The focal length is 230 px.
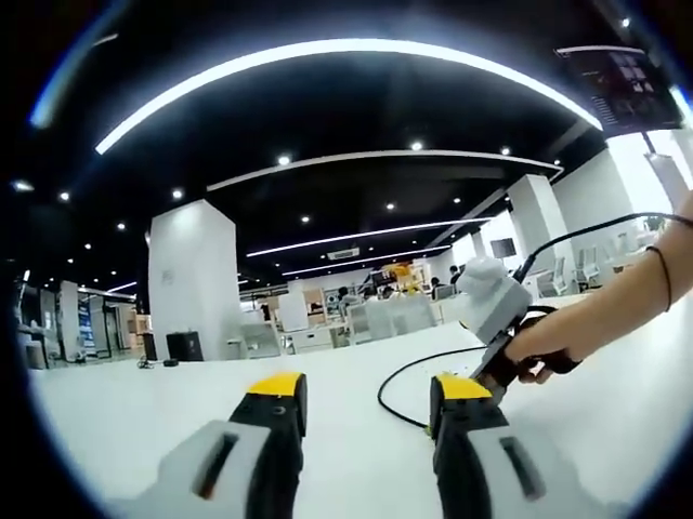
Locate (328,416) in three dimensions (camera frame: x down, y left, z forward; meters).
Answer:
(0.250, 0.059, 0.315)

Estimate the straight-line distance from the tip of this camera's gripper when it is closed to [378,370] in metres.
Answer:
0.467

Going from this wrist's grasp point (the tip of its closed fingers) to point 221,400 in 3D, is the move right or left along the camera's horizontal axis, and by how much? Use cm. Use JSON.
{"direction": "left", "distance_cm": 33.5}

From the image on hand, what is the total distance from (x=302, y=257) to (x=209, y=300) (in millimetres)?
3328

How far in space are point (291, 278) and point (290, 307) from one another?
3.502m

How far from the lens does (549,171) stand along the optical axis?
3366 millimetres

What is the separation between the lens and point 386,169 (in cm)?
336.3

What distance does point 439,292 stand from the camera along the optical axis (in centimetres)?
429.1

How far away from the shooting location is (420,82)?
1821 millimetres

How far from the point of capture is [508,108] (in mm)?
2081

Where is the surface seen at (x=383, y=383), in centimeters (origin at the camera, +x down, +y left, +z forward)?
(24.4, -4.0, 42.9)

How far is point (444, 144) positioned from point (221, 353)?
412.2 cm

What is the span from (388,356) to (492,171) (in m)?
4.323

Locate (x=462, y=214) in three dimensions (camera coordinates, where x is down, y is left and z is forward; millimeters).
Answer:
(-1334, -2562, 5467)

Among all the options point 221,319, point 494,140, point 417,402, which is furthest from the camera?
point 494,140

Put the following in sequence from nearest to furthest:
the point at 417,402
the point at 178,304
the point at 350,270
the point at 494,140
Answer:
the point at 417,402
the point at 178,304
the point at 494,140
the point at 350,270

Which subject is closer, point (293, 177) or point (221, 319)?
point (221, 319)

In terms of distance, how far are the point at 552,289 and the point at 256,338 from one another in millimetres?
4003

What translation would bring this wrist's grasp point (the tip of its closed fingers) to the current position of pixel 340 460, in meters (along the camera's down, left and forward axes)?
(0.173, 0.025, 0.066)

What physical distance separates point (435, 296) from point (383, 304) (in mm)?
3086

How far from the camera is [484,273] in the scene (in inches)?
7.62

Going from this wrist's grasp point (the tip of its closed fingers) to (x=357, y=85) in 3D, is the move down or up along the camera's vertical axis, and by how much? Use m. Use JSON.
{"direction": "up", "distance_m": 1.918}

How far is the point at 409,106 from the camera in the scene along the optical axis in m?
2.193

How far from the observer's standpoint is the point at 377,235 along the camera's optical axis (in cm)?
530.2

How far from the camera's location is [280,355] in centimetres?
211.2

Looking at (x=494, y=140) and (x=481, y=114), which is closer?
(x=481, y=114)

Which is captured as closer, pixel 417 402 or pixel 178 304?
pixel 417 402
